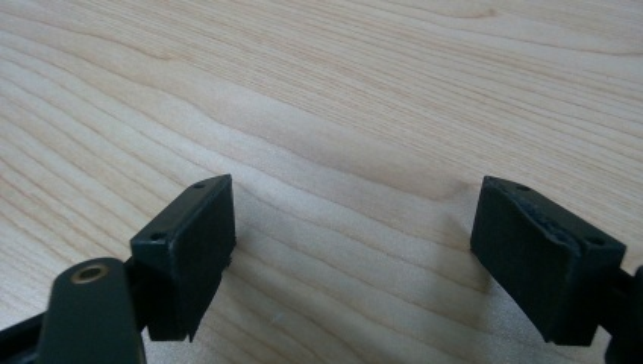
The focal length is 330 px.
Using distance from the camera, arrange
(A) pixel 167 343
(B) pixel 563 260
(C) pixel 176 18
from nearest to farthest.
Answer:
(B) pixel 563 260, (A) pixel 167 343, (C) pixel 176 18

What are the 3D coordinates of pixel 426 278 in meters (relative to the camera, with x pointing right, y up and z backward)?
(0.033, -0.030, -0.101)

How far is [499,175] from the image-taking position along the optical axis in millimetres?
117

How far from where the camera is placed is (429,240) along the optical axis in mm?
106

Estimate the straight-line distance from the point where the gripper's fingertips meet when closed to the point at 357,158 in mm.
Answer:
18

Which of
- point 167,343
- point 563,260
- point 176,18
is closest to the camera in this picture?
point 563,260

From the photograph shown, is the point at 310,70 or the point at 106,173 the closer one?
the point at 106,173

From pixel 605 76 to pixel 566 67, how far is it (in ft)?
0.051

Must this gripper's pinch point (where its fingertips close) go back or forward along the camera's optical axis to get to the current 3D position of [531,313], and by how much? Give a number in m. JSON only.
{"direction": "back", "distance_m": 0.043}

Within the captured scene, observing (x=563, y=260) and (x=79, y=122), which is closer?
(x=563, y=260)

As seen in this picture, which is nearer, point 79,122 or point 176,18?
point 79,122

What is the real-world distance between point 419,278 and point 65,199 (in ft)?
0.401

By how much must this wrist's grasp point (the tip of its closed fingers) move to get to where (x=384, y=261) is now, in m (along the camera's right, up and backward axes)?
(0.011, -0.019, 0.009)

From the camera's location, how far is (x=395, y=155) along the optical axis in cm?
12.1

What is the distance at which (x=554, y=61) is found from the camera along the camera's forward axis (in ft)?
0.467

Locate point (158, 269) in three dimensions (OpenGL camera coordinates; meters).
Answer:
(-0.031, -0.017, -0.062)

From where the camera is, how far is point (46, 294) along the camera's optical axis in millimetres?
100

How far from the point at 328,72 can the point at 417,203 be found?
0.068 meters

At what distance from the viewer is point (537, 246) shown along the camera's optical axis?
0.068 meters

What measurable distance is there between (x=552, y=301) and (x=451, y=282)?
0.038 m

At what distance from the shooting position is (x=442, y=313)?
0.317ft

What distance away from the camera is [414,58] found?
144mm

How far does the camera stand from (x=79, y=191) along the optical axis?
11.6 cm

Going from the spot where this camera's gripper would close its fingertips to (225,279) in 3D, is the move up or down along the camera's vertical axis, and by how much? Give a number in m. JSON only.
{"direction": "down", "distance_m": 0.024}

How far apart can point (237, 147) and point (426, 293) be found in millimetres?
82

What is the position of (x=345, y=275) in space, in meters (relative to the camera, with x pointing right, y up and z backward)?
(0.007, -0.029, -0.102)
